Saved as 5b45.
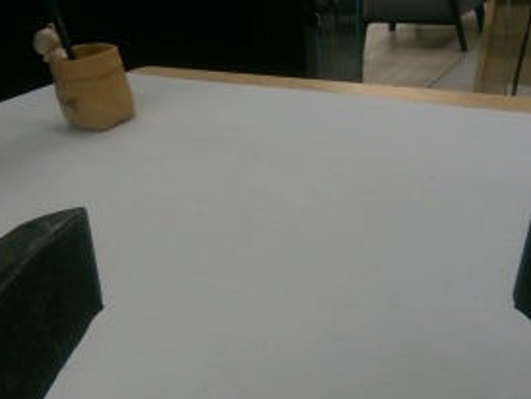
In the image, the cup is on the left.
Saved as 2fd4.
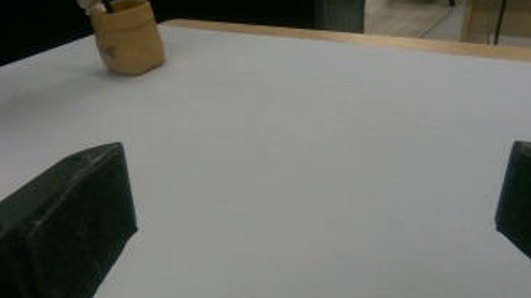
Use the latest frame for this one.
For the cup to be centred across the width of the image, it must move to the right.
